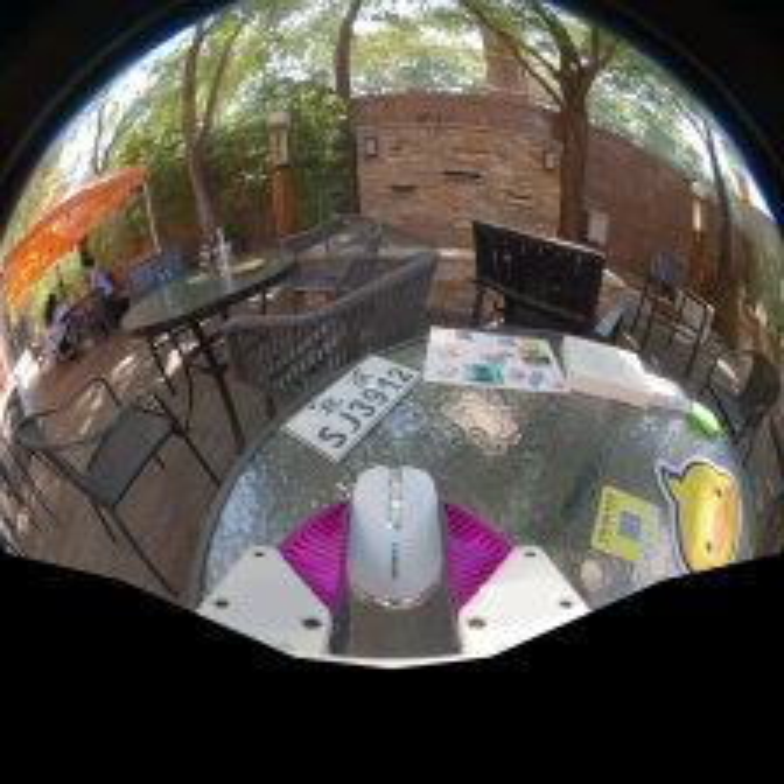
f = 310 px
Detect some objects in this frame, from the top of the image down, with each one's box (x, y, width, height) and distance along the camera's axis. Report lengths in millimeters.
1. gray wicker chair: [280, 214, 102, 98], 1986 mm
2. black metal chair: [469, 220, 157, 123], 833 mm
3. gray wicker chair: [224, 252, 217, 164], 654 mm
4. sticker sheet: [424, 329, 146, 63], 450 mm
5. white book: [564, 336, 87, 70], 375 mm
6. round glass table: [189, 368, 567, 241], 287 mm

